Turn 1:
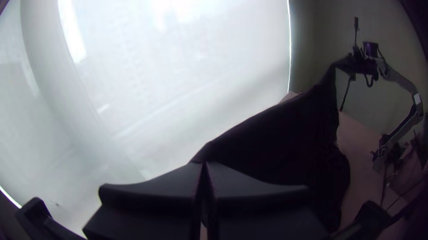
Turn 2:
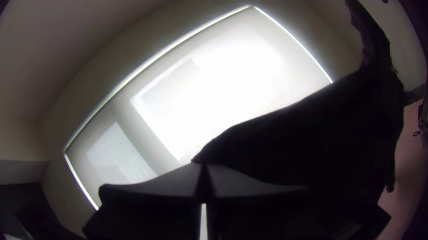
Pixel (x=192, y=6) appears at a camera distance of 90.9 cm.
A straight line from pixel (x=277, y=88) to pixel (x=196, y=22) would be 68.4 cm long.
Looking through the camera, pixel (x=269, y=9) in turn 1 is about 61.1 cm away.
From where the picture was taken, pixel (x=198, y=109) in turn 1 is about 59.3 cm away.
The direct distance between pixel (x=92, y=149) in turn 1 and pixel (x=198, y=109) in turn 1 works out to 40.8 cm.
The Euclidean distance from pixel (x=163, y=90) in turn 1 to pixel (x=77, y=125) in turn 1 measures 28.7 cm.
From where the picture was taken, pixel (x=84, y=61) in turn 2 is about 72.6 cm away.
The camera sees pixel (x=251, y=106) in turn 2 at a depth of 82.4 cm.
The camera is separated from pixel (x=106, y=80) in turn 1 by 34.1 cm.
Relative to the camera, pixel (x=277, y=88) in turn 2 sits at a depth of 85.1 cm.
